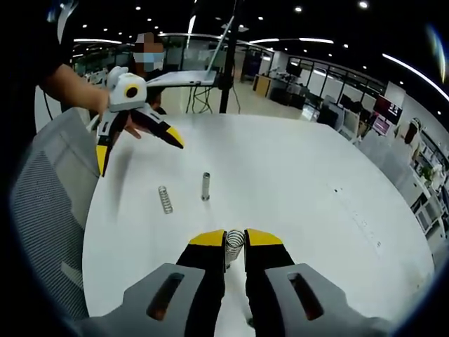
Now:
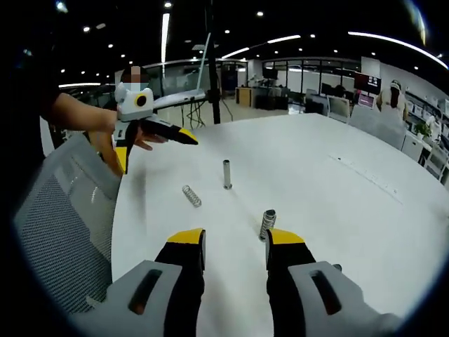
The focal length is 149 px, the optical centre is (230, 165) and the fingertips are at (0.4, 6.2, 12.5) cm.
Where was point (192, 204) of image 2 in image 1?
[163, 209]
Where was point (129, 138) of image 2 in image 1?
[113, 134]
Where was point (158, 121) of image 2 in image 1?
[148, 113]
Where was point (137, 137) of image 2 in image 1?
[127, 123]
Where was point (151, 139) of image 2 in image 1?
[141, 128]
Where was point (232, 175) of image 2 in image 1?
[211, 186]
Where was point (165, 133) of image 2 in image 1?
[154, 129]
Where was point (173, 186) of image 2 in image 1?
[152, 182]
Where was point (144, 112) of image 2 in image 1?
[134, 103]
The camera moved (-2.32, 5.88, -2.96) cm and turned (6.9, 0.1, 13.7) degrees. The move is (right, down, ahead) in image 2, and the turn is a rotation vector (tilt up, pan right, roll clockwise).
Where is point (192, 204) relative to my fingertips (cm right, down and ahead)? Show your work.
In image 1: (163, 209)
Lens distortion: too large to triangulate
Depth by eye ≈ 24.9 cm
Right of the camera ≈ -6.8 cm
Down from the camera ≈ 6.8 cm
From the fingertips = (right, down, depth) − fingertips = (-6.8, 6.8, 24.9) − (0.4, 6.2, 12.5) = (-7.2, 0.6, 12.4) cm
Between the fingers? no
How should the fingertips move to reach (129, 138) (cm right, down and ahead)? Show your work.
In image 1: (113, 134)
Lens distortion: too large to triangulate
Depth by eye ≈ 20.2 cm
Right of the camera ≈ -16.7 cm
Down from the camera ≈ -4.5 cm
From the fingertips = (right, down, depth) − fingertips = (-16.7, -4.5, 20.2) − (0.4, 6.2, 12.5) = (-17.1, -10.7, 7.7) cm
Between the fingers? no
